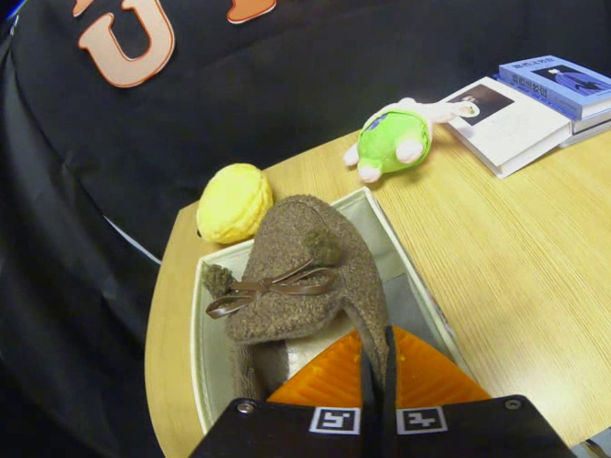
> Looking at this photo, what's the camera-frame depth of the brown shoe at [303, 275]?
6.0 in.
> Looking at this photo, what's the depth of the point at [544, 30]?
17.1 in.
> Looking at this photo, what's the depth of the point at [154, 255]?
46.0 in.
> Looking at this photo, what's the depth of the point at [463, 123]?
17.8 in.
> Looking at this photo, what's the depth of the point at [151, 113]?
27.5 in.
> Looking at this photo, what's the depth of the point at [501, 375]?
8.7 in.
